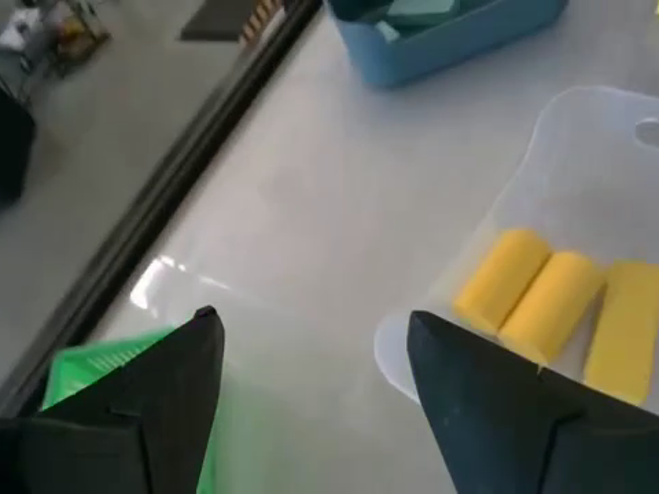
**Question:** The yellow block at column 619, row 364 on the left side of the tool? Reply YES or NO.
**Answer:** NO

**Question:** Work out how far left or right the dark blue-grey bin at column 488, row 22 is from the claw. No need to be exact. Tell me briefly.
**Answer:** For the dark blue-grey bin: 16 cm right.

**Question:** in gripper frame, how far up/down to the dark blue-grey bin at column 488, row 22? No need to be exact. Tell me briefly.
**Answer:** Shift 11 cm up.

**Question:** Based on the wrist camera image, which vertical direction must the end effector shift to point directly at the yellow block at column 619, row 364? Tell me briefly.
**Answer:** Go down.

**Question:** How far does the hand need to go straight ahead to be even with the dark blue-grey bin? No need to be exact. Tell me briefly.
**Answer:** Close to 30 cm.

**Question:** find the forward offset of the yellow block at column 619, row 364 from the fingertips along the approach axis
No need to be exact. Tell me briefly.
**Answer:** 10 cm or so.

